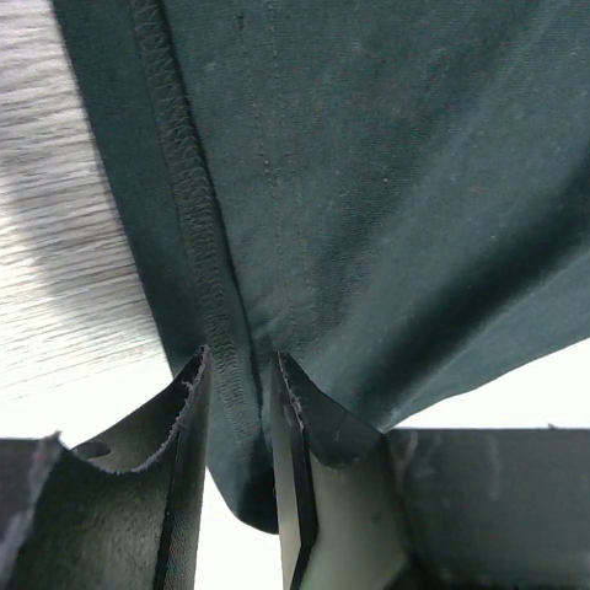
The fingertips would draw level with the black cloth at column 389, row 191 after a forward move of 2.6 cm.
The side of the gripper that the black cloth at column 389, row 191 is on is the right.
